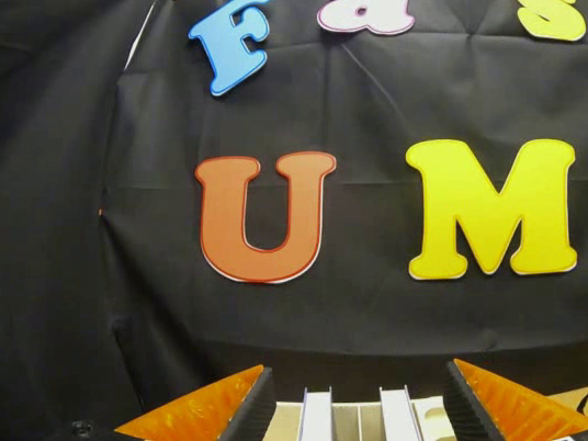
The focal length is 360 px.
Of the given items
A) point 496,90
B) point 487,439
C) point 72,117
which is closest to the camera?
point 487,439

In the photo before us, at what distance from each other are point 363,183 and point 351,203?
0.045 metres

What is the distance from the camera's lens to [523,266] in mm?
508

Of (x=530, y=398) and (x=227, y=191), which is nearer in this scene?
(x=530, y=398)

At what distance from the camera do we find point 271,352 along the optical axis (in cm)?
62.7

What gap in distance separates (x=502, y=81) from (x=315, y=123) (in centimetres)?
37.6

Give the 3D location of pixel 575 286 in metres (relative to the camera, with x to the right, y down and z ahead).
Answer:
(0.513, 0.144, 0.478)

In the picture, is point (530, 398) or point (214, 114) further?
point (214, 114)

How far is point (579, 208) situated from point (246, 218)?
2.058 ft

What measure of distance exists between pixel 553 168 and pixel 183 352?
0.862 meters

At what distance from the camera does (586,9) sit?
0.425 m

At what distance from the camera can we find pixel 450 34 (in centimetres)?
55.5

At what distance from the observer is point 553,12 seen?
46.4cm

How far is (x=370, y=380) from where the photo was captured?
22.92 inches

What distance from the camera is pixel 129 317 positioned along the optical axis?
0.694m

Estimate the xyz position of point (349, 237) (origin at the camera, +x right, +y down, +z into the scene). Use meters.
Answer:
(0.096, 0.034, 0.598)

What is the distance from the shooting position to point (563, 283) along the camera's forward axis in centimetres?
48.5

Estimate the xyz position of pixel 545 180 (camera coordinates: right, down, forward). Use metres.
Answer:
(0.443, -0.084, 0.497)

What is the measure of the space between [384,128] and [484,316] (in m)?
0.426

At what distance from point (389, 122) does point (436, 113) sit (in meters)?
0.087

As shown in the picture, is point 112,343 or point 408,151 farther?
point 112,343

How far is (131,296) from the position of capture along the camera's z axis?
2.287 ft

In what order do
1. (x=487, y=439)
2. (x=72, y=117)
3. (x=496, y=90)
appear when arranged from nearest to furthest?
(x=487, y=439) → (x=496, y=90) → (x=72, y=117)
